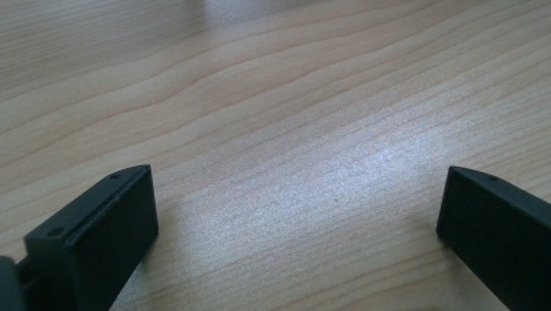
i need the depth for the surface at (318, 39)
Use centimetres. Digits only. -> 13.9
How far is the surface at (262, 110) from me, looking through this camera? Use centimetres. Digits only. -> 12.0
For this image, is the surface at (277, 84) less than 5 cm away from the camera? -> no
